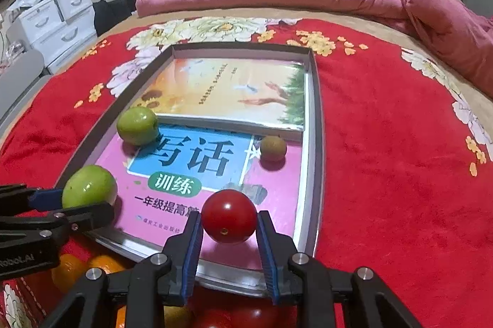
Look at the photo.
(1) For the red tomato at (228,213) and the big green fruit at (91,184), whose distance to the camera is larger?
(a) the big green fruit (b) the red tomato
Solution: (a) the big green fruit
(2) For a two-finger grasp, how wide is the red tomato at (228,213)?
(a) 2.9 centimetres (b) 6.3 centimetres
Solution: (a) 2.9 centimetres
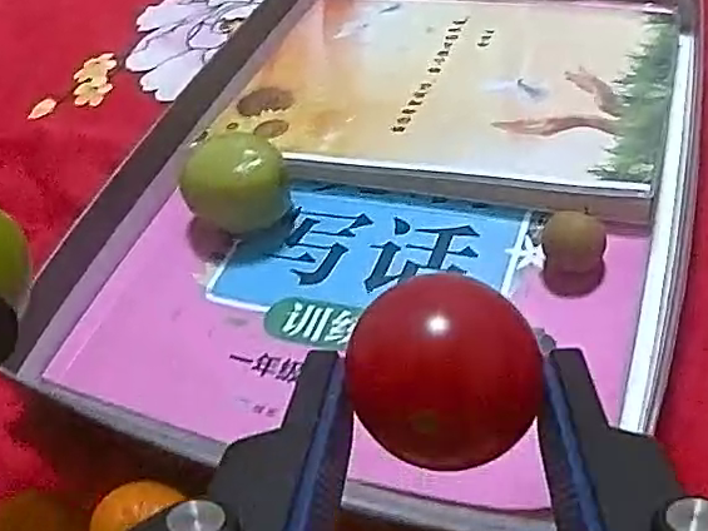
(3) For the grey shallow box and the red tomato at (440,358), whose distance to the camera is larger?
(a) the red tomato (b) the grey shallow box
Solution: (b) the grey shallow box
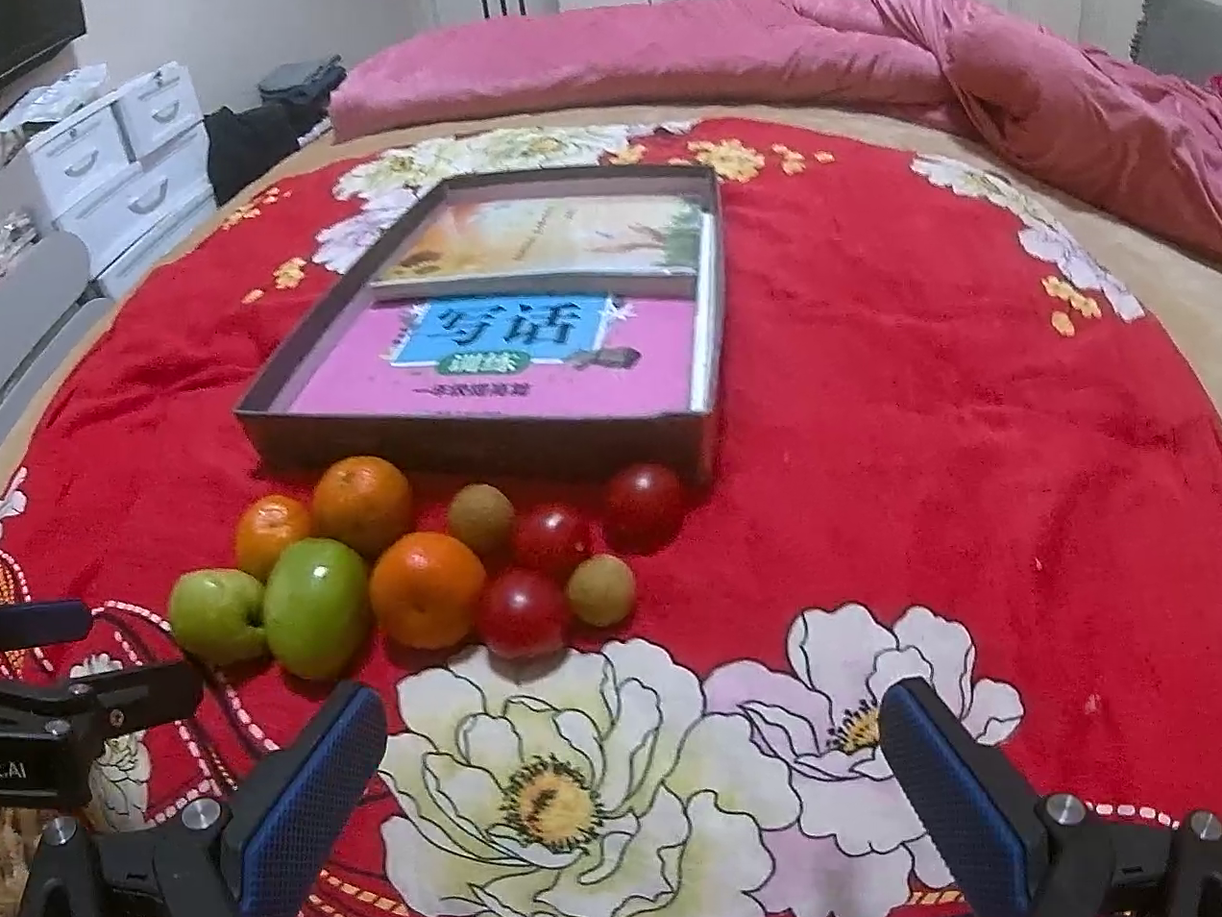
(4) For the red tomato at (522,615) and the pink quilt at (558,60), whose distance to the camera is larger?
(a) the pink quilt (b) the red tomato
Solution: (a) the pink quilt
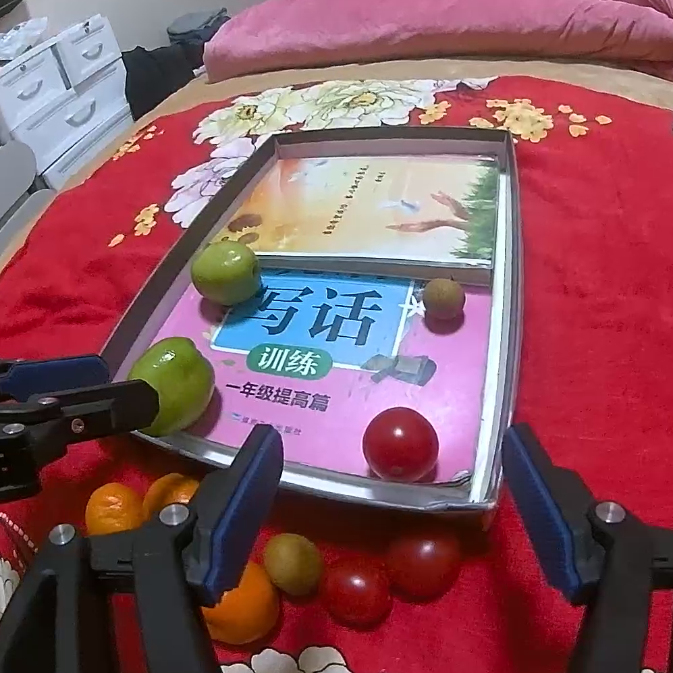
(5) For the red tomato at (401,440) and the tray, whose distance to the camera is larger?
(a) the red tomato (b) the tray
Solution: (b) the tray
